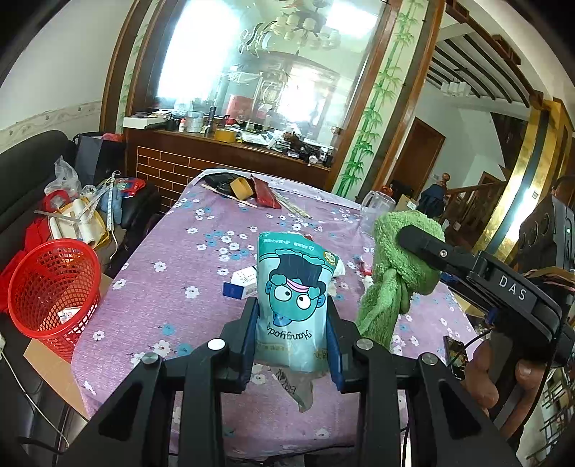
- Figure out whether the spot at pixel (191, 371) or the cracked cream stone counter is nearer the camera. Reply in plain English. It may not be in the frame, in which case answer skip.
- skip
